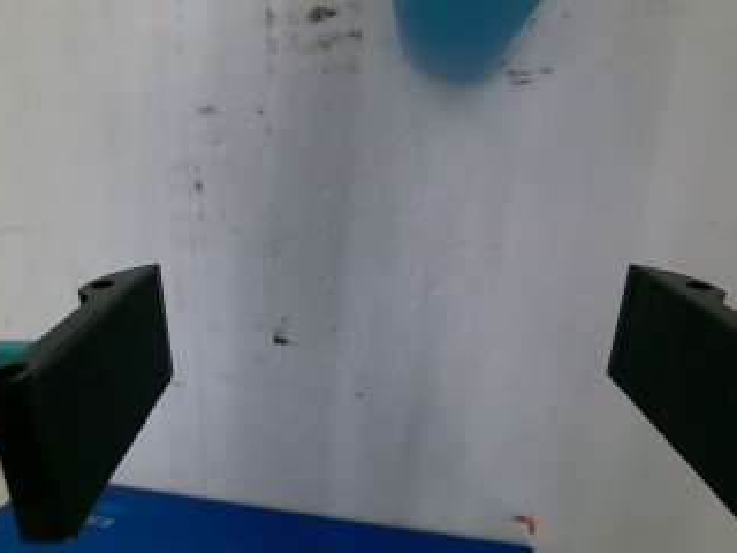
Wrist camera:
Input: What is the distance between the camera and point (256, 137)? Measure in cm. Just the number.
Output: 20.8
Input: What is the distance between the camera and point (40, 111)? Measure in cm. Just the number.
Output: 21.8
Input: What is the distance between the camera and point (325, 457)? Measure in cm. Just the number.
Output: 23.2
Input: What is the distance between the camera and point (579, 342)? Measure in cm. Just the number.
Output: 20.7
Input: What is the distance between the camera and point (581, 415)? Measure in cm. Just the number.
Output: 21.3
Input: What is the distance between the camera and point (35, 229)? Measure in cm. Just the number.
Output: 22.9
